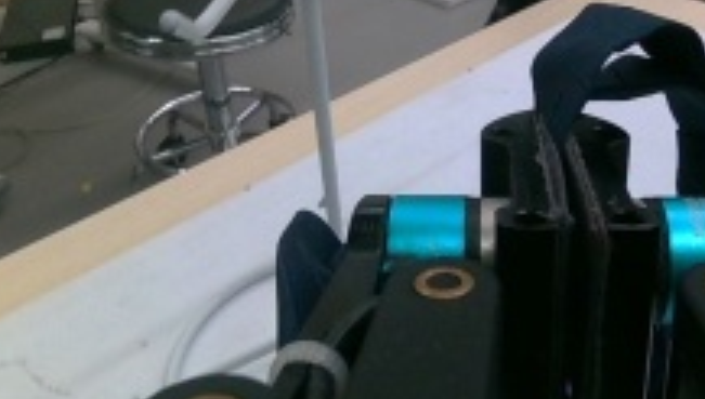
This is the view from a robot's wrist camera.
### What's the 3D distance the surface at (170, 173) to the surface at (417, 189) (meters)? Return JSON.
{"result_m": 1.19}

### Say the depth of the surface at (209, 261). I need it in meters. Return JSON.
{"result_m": 0.39}

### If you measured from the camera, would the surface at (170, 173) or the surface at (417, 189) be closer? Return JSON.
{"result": "surface at (417, 189)"}

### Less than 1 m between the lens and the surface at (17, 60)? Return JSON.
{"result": false}

